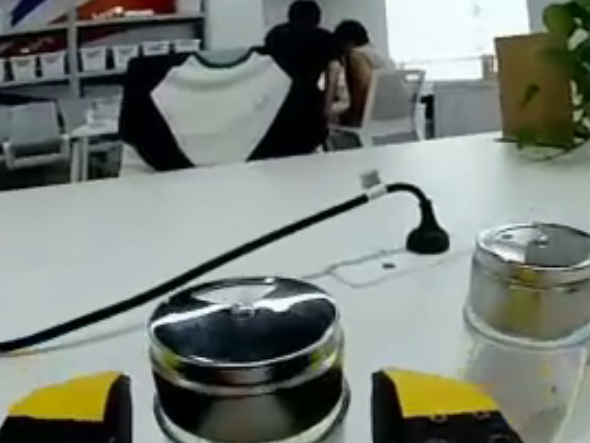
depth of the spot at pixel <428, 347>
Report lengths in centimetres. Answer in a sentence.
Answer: From the lens, the spot at pixel <428, 347> is about 24 cm away.
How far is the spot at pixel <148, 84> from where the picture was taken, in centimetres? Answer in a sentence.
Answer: Looking through the camera, the spot at pixel <148, 84> is about 100 cm away.
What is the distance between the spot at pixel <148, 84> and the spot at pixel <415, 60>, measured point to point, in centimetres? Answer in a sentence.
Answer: The distance of the spot at pixel <148, 84> from the spot at pixel <415, 60> is about 324 cm.
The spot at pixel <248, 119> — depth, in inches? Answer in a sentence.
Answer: Measured from the camera, the spot at pixel <248, 119> is 39 in away.
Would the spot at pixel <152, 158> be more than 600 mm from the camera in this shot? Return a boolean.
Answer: true
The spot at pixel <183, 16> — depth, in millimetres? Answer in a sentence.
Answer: In camera coordinates, the spot at pixel <183, 16> has a depth of 4348 mm.
